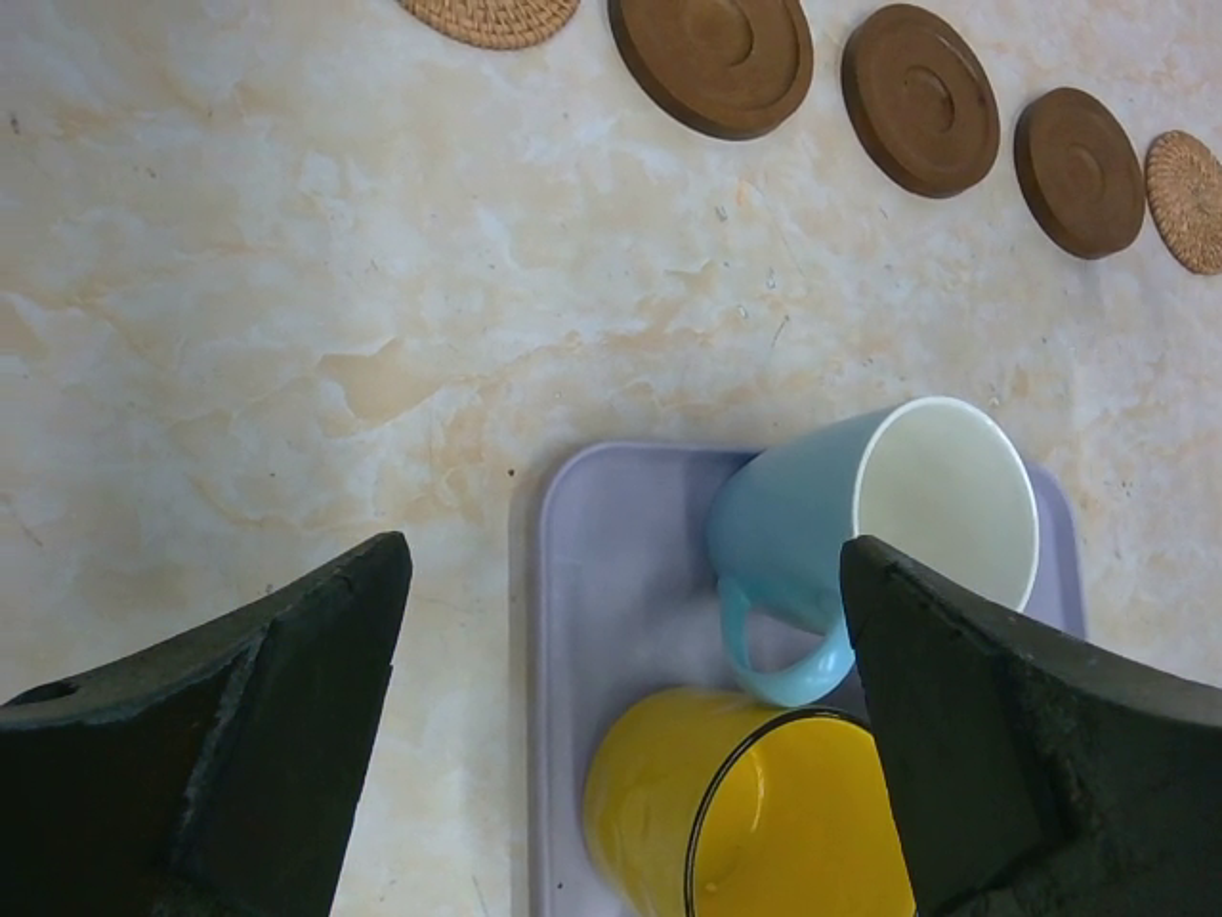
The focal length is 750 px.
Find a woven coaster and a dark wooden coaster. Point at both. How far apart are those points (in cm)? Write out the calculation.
Woven coaster: pixel (1180, 167), depth ≈ 52.2 cm
Dark wooden coaster: pixel (1075, 161), depth ≈ 46.1 cm
Offset in the image plane ≈ 11.4 cm
Depth offset = 52.2 - 46.1 = 6.1 cm
Total distance = √(offset in the image plane² + depth offset²) = √(11.4² + 6.1²) = 12.9 cm
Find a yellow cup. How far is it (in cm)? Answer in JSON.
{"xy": [732, 807], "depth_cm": 28.5}
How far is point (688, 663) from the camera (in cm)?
30.1
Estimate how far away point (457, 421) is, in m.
0.279
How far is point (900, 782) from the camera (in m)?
0.118
